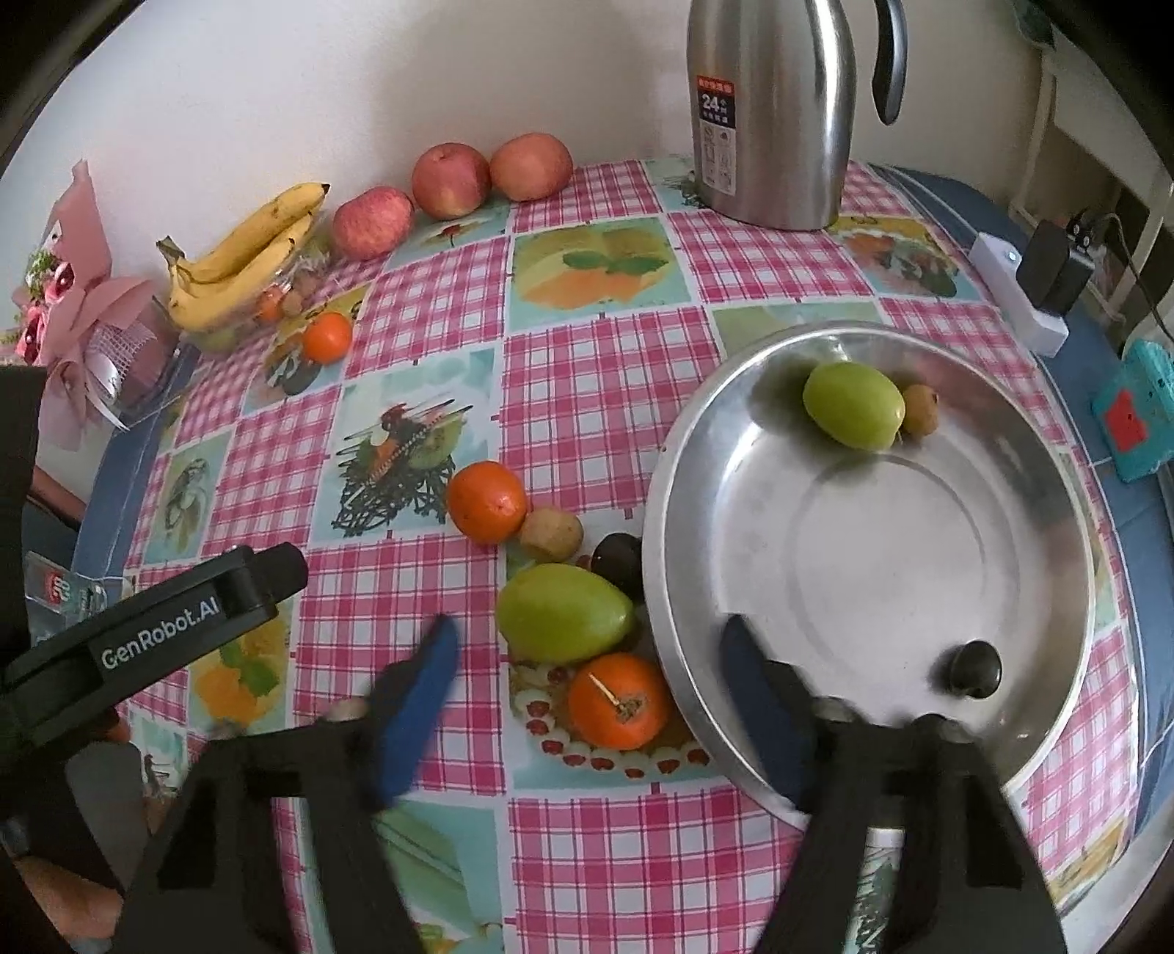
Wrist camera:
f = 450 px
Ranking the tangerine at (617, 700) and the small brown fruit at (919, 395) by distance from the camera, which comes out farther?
the small brown fruit
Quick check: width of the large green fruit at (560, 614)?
approximately 1.4 inches
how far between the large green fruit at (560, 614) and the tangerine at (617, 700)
approximately 1.4 inches
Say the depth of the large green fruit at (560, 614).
approximately 6.0 inches
